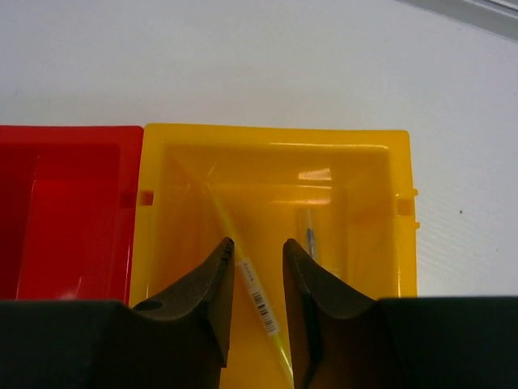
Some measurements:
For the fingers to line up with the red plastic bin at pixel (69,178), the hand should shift 12 cm to the left.
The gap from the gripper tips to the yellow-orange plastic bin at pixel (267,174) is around 5 cm.
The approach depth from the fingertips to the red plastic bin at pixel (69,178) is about 6 cm.
